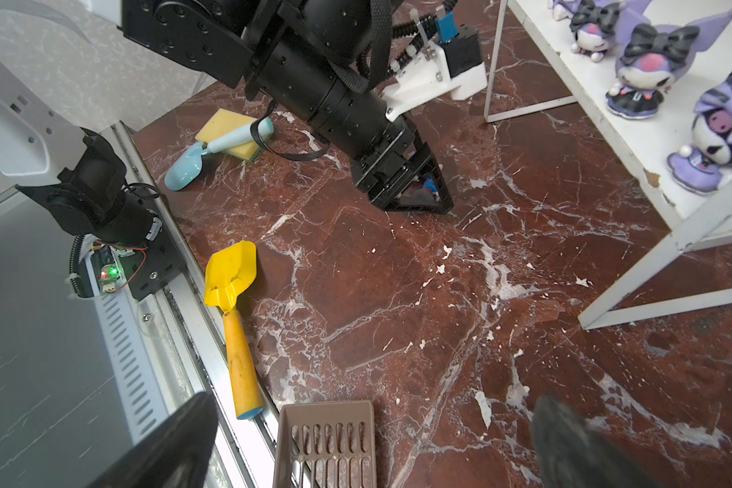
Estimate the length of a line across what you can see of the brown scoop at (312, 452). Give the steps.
Real size ≈ 8.7 cm
Edges: (278, 452), (375, 452)
Size in pixels = 375 − 278 = 97 px
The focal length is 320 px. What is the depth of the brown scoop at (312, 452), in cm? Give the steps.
Depth = focal length × real size / size in pixels = 320 × 8.7 / 97 = 28.7 cm
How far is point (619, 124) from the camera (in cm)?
22.1
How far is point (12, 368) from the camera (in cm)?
39.6
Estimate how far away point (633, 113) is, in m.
0.214
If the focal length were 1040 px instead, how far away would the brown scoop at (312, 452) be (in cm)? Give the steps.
Depth = focal length × real size / size in pixels = 1040 × 8.7 / 97 = 93.3 cm
